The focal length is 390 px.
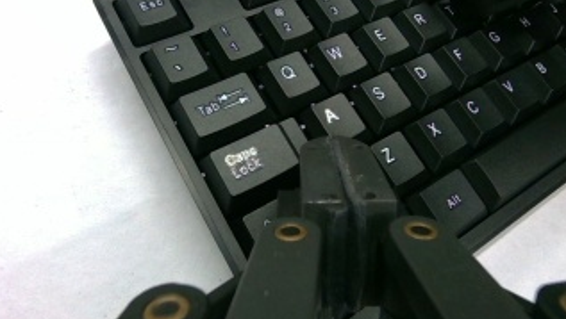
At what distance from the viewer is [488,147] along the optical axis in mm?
127

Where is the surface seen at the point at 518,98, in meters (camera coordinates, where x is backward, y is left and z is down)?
(-0.130, -0.082, -0.021)

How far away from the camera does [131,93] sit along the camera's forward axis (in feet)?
0.433

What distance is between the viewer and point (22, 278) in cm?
10.7

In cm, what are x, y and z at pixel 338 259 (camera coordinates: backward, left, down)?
(-7.2, -1.0, 1.9)

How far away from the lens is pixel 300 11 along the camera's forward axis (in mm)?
128

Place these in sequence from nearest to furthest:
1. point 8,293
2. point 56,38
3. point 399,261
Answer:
1. point 399,261
2. point 8,293
3. point 56,38

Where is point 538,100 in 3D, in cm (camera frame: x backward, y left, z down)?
(-13.2, -9.1, -2.1)

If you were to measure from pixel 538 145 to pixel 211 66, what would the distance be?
4.38 inches

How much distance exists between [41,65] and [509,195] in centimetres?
15.8

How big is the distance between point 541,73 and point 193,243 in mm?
135

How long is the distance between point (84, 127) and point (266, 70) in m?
0.061

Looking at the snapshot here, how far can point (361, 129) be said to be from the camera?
11.6 centimetres

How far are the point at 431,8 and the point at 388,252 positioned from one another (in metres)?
0.109

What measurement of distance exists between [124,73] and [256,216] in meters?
0.072

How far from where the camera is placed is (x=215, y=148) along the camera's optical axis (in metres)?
0.112

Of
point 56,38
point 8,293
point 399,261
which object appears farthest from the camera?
point 56,38

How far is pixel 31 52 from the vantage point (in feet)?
0.433

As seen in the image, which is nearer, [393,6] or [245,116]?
[245,116]

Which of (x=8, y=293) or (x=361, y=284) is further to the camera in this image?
(x=8, y=293)

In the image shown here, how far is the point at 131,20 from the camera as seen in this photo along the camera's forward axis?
0.391 ft

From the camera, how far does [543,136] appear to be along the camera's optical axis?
128mm

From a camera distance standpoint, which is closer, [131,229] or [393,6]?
[131,229]
